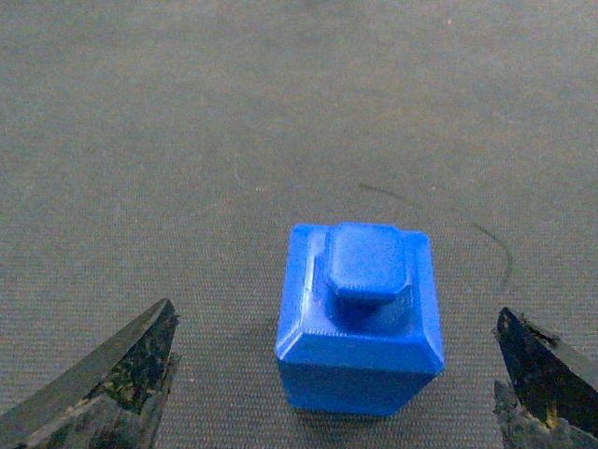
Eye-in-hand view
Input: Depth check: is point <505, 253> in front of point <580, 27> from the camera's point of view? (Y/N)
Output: Y.
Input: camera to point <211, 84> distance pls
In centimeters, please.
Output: 31.9 cm.
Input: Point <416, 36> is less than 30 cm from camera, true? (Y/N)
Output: N.
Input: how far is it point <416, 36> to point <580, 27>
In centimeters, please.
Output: 18.4 cm.
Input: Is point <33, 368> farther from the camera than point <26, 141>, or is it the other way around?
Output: Point <26, 141>.
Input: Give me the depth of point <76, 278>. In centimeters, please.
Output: 19.9 cm.
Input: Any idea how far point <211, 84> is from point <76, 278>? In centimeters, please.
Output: 19.6 cm.
